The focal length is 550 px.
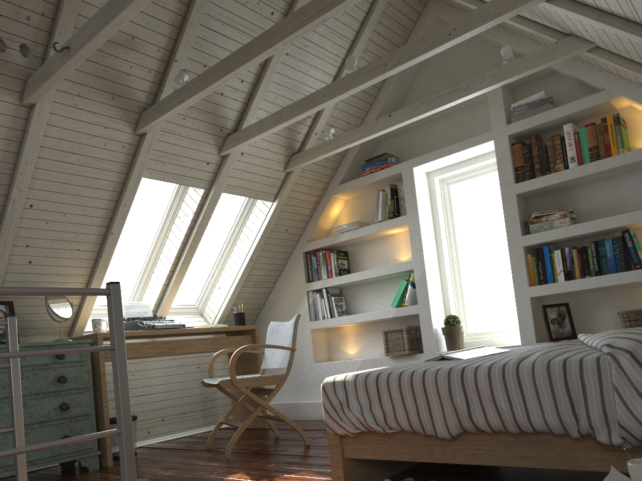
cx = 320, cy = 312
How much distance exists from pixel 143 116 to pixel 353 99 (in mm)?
1611

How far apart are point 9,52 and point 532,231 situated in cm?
294

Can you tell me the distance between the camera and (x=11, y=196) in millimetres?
2858

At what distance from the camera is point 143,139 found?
10.3ft

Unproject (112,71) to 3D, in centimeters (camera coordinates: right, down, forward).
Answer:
(-106, -123, 281)

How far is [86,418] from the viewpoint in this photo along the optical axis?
3.19 metres

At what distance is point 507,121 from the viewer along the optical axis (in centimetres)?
350

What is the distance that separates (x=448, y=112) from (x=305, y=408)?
99.0 inches

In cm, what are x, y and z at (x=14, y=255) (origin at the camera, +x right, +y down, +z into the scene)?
(-174, -32, 313)

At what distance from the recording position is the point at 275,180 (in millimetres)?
4026

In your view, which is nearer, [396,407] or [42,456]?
[396,407]

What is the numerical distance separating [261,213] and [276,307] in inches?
37.1

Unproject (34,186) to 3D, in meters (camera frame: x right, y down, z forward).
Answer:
(-1.53, -0.67, 2.94)

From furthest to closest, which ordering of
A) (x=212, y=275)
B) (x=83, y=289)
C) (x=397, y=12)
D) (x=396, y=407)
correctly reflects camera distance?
(x=212, y=275)
(x=397, y=12)
(x=396, y=407)
(x=83, y=289)

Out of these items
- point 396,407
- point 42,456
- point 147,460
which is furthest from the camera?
point 147,460

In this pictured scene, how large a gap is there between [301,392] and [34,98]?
292 cm

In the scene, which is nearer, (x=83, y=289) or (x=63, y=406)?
(x=83, y=289)

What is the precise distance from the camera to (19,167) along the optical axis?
279 cm

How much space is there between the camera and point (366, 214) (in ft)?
14.6

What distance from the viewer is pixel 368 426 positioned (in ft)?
6.25

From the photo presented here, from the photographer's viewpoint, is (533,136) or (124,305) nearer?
(533,136)

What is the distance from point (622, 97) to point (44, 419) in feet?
12.0

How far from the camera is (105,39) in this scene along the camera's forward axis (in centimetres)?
220
